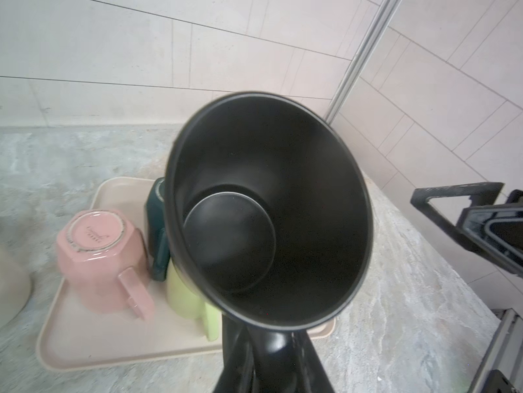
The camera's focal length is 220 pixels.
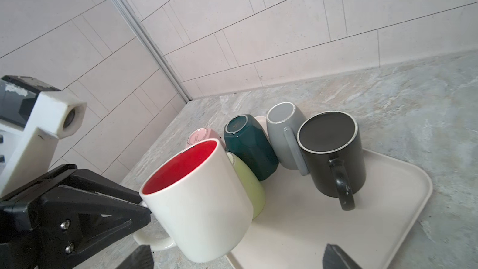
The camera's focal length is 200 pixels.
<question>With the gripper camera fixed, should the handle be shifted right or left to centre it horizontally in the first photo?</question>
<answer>right</answer>
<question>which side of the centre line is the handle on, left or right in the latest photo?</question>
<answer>right</answer>
